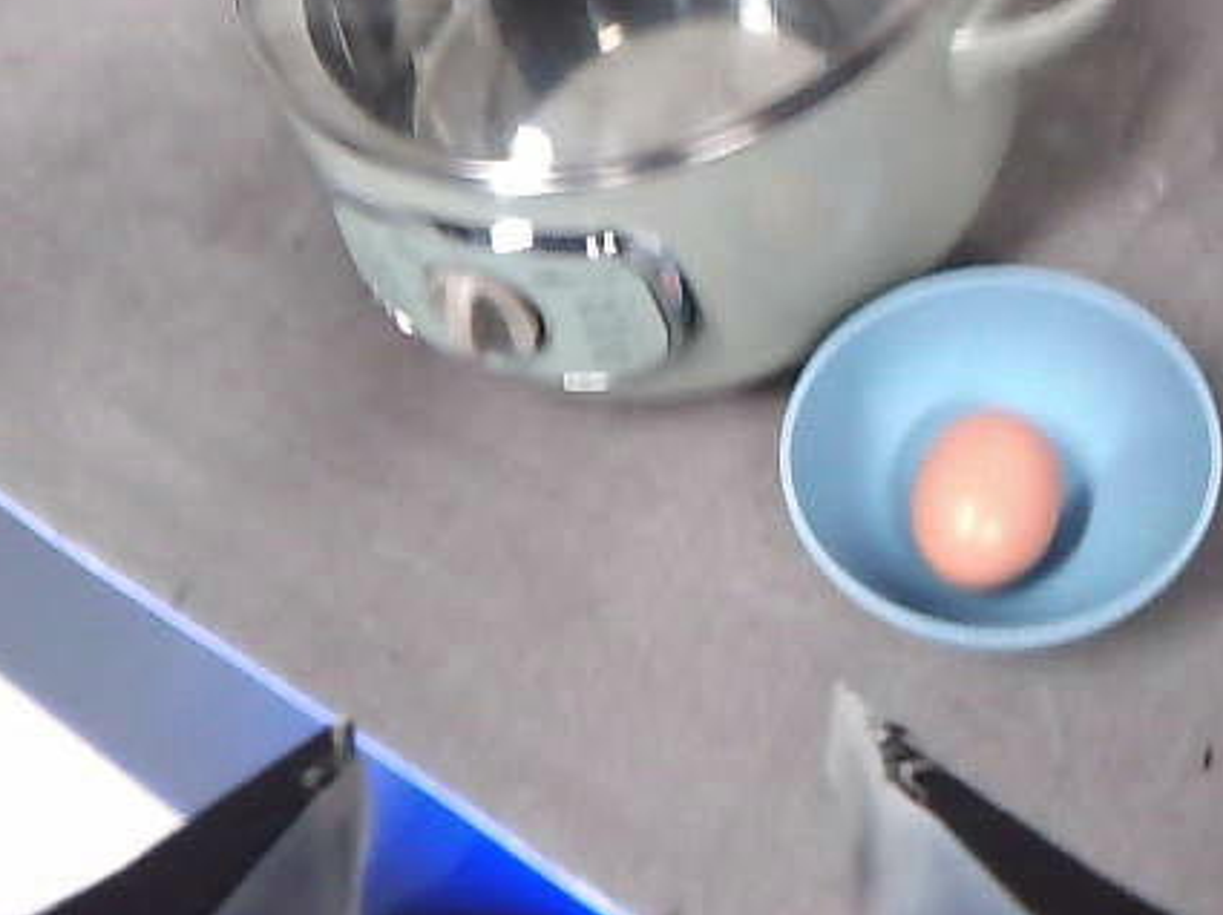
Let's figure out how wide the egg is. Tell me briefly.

In reality, the egg is 0.04m wide.

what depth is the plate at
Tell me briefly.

The scene depth at the plate is 0.39m.

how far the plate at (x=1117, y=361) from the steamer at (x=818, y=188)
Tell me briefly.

Going straight from the plate to the steamer covers 0.11m.

